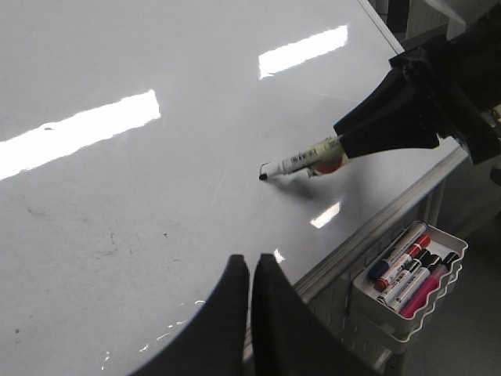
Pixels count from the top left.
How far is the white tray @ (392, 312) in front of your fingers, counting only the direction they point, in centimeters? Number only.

29.3

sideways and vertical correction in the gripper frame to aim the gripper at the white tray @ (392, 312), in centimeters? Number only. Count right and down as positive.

(+18.1, +26.2)

